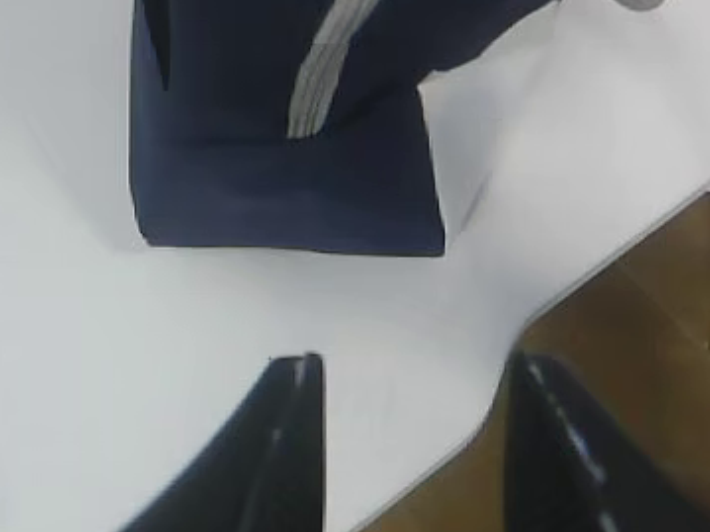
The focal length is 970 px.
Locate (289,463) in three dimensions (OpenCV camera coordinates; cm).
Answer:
(-0.6, 1.8, 9.3)

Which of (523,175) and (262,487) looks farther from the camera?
(523,175)

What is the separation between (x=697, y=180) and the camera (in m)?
0.446

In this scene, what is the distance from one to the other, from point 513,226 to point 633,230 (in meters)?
0.055

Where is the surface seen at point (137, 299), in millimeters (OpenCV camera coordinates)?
(-95, 14, 436)

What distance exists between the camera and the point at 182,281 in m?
0.438

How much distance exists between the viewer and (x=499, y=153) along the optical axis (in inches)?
17.91

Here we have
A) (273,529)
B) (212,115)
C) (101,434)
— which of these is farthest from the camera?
(101,434)

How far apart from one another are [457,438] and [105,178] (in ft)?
0.659

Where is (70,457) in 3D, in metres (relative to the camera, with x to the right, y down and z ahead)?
(-0.115, 0.076, 0.410)

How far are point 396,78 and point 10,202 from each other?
212 mm

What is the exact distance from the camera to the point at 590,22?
480 millimetres

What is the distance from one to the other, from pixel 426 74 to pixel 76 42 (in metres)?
0.222

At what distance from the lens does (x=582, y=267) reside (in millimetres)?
434

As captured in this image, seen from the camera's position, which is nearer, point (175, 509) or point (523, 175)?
point (175, 509)

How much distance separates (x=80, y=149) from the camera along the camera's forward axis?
46.7cm

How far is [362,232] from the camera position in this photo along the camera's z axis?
1.353 ft

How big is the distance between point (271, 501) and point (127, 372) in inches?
13.77

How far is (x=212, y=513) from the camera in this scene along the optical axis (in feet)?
0.276

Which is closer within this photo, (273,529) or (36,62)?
(273,529)

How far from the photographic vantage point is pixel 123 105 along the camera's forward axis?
476mm

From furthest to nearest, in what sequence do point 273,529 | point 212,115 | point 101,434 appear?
point 101,434
point 212,115
point 273,529
